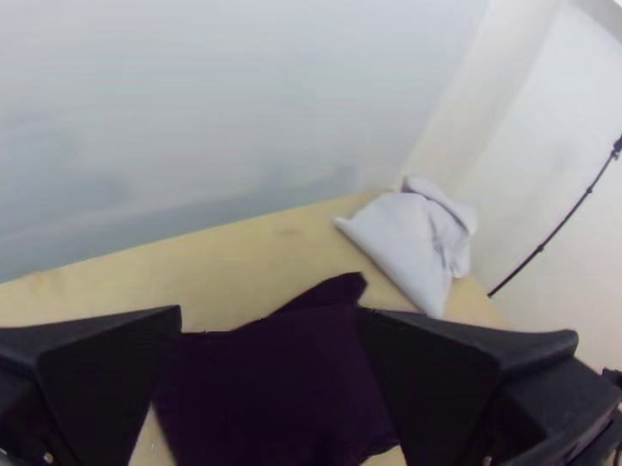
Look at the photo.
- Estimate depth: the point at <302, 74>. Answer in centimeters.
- That's 42.2 centimeters.
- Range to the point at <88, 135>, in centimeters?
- 26.7 centimeters.
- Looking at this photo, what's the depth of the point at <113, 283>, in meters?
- Close to 0.247 meters.
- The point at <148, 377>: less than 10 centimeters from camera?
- yes
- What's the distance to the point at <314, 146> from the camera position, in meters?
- 0.569 meters or so.
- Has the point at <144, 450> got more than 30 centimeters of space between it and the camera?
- no
